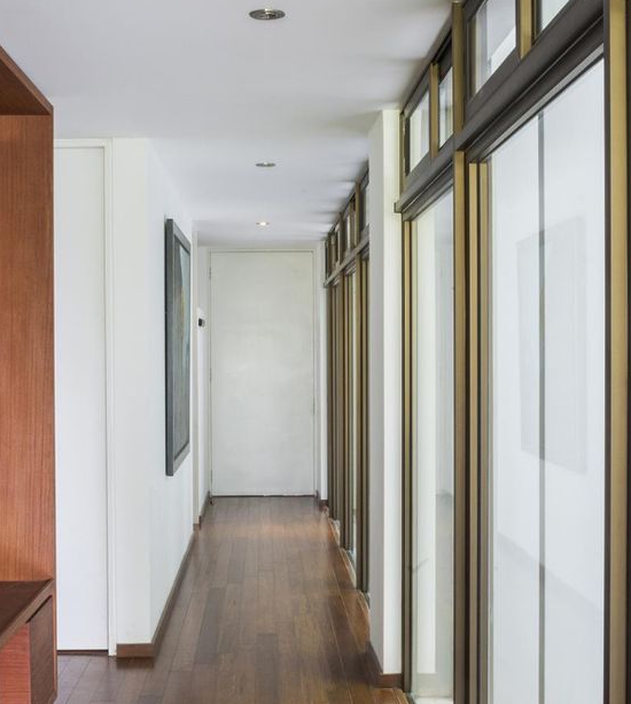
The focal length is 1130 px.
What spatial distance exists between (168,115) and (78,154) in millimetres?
730

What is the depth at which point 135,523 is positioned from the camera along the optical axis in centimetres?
541

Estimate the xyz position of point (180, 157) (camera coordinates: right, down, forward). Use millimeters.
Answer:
(-723, -1031, 6087)

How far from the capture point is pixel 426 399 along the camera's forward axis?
448cm

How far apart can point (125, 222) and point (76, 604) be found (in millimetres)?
1887

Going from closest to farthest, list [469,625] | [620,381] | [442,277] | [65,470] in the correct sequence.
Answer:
[620,381] < [469,625] < [442,277] < [65,470]

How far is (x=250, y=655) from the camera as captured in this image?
17.6ft

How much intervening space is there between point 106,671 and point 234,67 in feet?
9.07

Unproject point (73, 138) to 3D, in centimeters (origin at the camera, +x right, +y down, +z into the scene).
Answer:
(-117, -102, 548)

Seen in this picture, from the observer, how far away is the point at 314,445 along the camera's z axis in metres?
11.6

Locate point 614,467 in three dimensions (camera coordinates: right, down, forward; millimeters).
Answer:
(497, 194, 1888)

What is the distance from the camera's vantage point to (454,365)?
11.5 feet

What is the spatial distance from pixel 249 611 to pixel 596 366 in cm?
452

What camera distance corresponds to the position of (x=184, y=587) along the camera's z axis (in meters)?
7.00

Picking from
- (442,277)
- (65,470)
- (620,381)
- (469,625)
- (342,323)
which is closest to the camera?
(620,381)

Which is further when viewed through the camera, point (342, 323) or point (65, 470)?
point (342, 323)

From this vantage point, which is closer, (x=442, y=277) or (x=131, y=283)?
(x=442, y=277)

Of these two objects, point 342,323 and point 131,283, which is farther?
point 342,323

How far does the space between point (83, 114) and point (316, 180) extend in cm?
221

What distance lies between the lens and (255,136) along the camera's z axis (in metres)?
5.49

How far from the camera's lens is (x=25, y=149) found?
421 cm

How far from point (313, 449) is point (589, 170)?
9471mm

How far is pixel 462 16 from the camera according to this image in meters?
3.45
